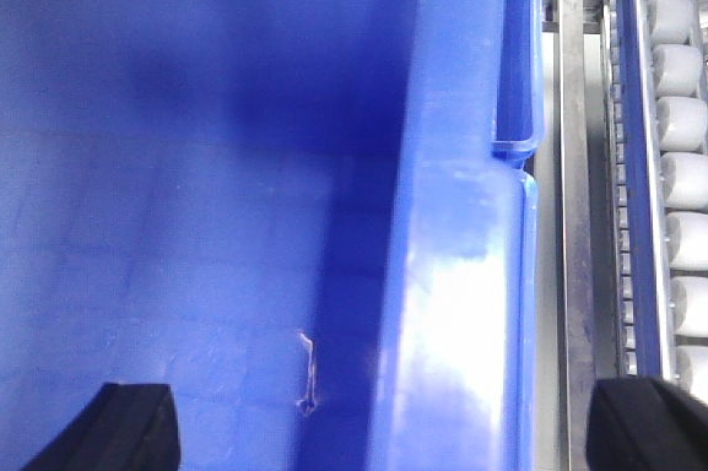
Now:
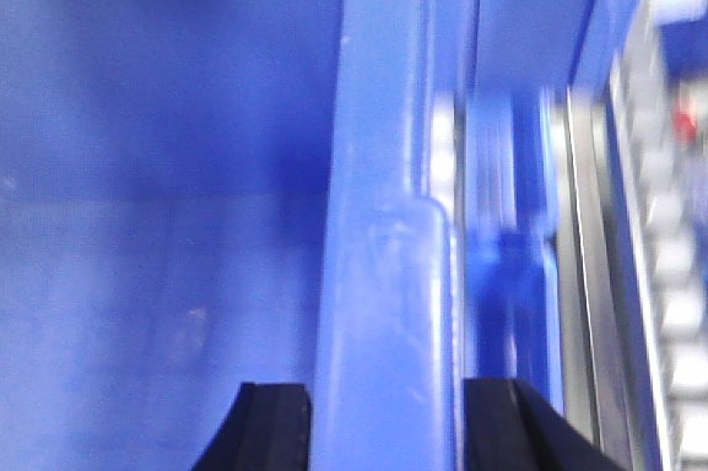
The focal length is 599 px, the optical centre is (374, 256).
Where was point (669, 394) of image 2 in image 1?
[682, 335]
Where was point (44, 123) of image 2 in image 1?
out of view
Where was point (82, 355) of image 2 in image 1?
out of view
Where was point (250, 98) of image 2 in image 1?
out of view
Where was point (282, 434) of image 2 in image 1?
on the gripper
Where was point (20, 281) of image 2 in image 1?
out of view
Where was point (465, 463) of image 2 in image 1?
on the gripper
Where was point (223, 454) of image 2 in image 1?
on the gripper
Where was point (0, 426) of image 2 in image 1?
out of view
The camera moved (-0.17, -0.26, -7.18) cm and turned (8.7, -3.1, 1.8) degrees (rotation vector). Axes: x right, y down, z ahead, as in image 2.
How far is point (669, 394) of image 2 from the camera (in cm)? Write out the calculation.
Match in image 1: (682, 335)
Lens distortion: small
With the camera's turn undone = (682, 335) rotated by (-8.7, 3.1, -1.8) degrees = (739, 423)
Disparity in x = 739 - 669 = 70 px
Pixels from centre = 739 - 374 = 365 px
Depth = (focal length * move right - pixels from centre * move ahead) / disparity = (599 * (-0.17) - 365 * (-7.18)) / 70 = (-101.83 - (-2620.7)) / 70 = 2518.87 / 70 = 36.0 cm
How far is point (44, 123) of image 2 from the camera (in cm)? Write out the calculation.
Match in image 1: out of view, so can't triangulate
Estimated depth: about 26.2 cm
